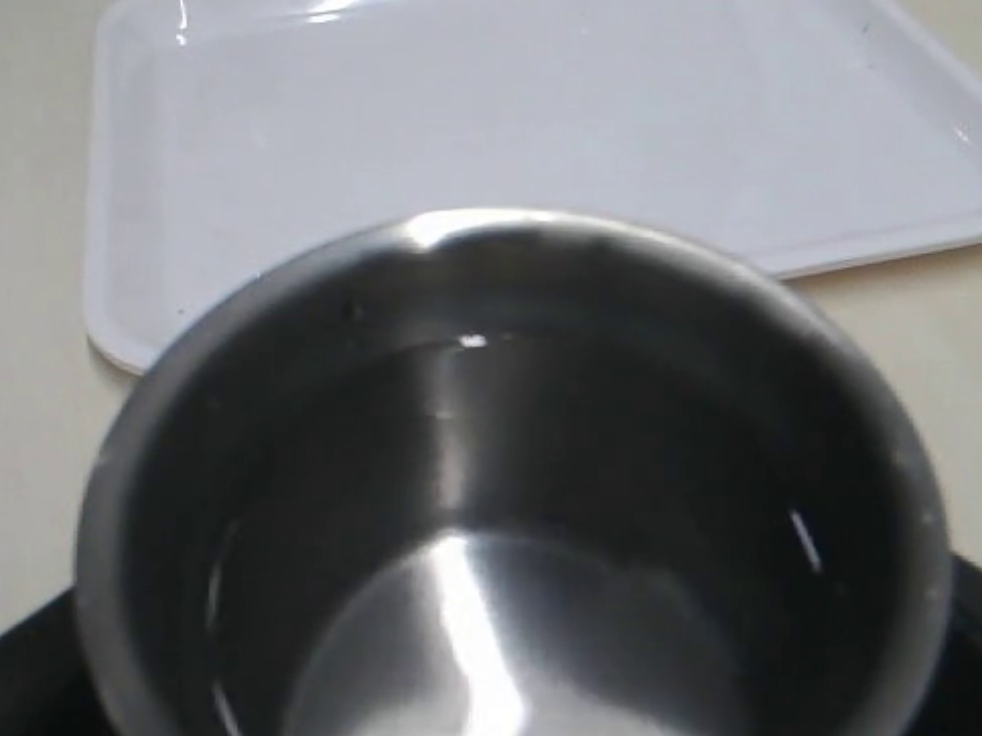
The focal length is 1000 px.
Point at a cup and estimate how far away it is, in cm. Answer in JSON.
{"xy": [228, 424], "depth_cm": 10.1}
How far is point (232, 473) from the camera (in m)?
0.104
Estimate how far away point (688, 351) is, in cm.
10.8
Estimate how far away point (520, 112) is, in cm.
31.8
